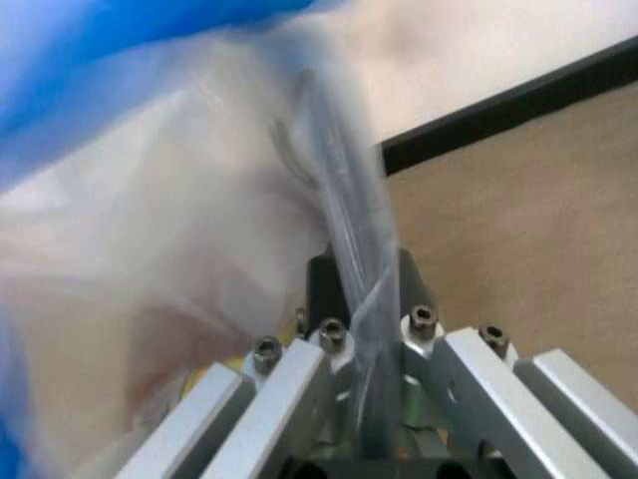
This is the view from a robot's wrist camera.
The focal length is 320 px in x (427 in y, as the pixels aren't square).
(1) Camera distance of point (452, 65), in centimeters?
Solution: 39.2 cm
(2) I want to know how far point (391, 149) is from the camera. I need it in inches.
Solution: 18.7 in
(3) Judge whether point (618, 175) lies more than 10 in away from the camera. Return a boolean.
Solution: True
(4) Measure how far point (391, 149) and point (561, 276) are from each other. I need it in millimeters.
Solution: 240 mm
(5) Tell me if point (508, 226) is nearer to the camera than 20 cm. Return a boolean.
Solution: False
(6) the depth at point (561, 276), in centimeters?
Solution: 35.2 cm
